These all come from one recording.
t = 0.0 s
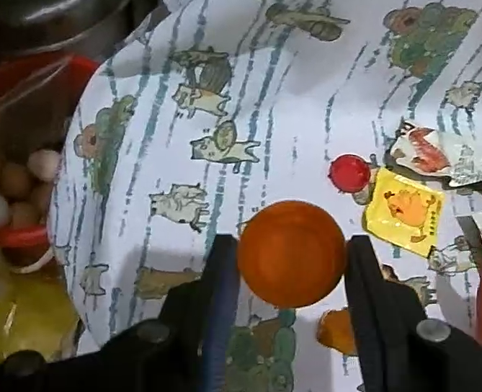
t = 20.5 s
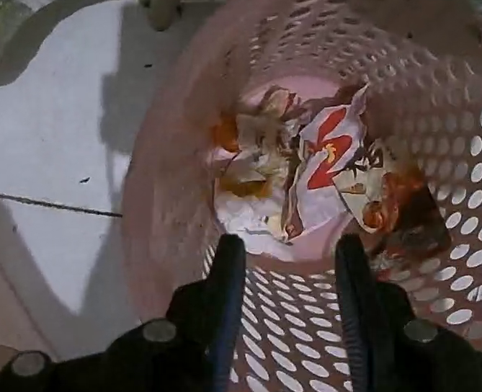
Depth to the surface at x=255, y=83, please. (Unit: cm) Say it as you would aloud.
thirty-three centimetres
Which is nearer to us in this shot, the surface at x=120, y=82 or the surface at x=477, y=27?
the surface at x=477, y=27
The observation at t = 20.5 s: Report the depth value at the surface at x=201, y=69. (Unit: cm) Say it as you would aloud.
fifteen centimetres
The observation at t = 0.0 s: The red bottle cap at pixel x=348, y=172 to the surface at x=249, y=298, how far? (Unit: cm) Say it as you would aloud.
twelve centimetres
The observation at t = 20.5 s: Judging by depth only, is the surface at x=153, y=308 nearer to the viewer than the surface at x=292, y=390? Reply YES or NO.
YES
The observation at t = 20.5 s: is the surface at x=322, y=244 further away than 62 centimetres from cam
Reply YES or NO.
NO
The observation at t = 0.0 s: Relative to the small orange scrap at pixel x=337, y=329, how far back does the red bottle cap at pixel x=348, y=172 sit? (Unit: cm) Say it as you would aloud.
six centimetres
